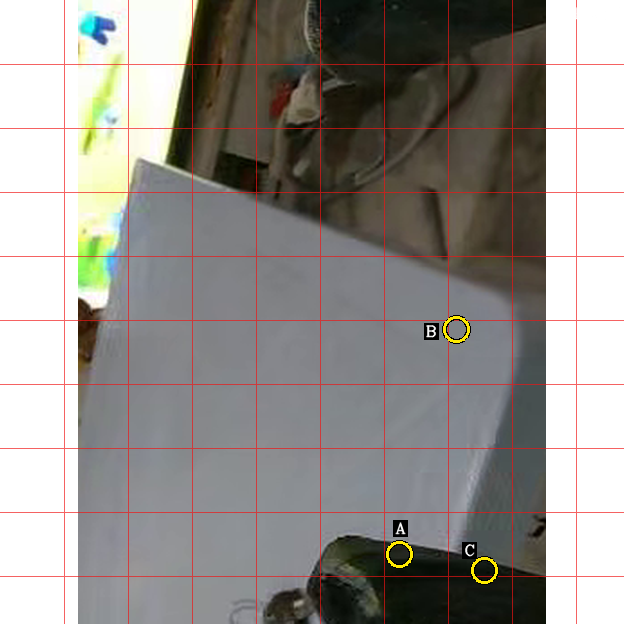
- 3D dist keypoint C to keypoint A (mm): 12
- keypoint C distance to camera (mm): 86
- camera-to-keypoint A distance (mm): 94
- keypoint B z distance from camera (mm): 318
